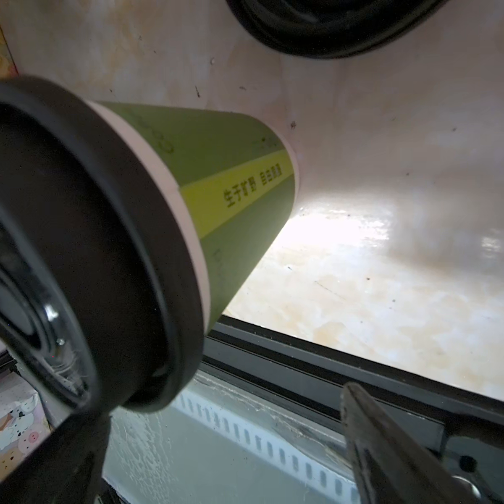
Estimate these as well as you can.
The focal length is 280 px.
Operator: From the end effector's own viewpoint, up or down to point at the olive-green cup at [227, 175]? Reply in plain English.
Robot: Up.
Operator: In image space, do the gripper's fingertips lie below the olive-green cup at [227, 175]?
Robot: Yes.
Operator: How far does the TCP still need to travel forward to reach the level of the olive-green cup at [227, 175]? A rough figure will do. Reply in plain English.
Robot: 0.02 meters or so.
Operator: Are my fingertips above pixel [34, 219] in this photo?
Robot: No.
